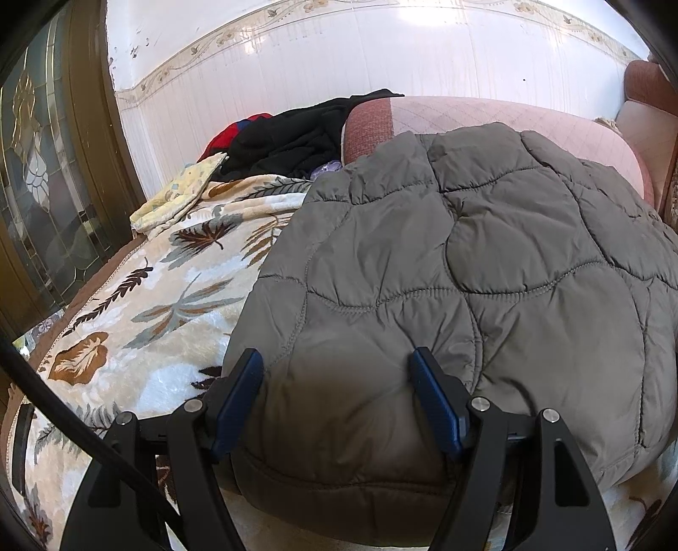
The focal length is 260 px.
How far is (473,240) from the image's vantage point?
133mm

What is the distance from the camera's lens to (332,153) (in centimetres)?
49.0

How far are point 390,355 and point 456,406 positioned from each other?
1.79 inches

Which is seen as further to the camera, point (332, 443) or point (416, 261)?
point (416, 261)

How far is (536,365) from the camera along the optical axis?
0.09 metres

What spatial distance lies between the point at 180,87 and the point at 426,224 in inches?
38.40

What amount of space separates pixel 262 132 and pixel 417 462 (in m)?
0.66

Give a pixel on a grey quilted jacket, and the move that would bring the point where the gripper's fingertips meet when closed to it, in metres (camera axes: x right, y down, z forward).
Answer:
(487,254), offset (0.081, -0.051, -0.007)

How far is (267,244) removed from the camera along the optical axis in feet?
1.17

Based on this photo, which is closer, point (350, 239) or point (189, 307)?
point (350, 239)

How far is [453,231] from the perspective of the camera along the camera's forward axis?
14.4 cm

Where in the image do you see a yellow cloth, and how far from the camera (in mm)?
(182, 195), 523 mm

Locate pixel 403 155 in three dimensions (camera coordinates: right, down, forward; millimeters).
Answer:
(57, -111, 201)

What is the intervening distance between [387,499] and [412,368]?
0.187 ft

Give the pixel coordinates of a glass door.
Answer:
(43, 170)

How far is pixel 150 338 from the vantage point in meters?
0.24

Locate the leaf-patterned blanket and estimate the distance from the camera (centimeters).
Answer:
(148, 318), 27.3 centimeters

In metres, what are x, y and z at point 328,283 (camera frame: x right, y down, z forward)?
(-0.005, 0.000, 0.154)

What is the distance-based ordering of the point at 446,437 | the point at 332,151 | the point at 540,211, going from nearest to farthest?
the point at 446,437 → the point at 540,211 → the point at 332,151

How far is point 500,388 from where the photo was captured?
0.292 ft

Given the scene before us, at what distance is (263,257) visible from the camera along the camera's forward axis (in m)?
0.34
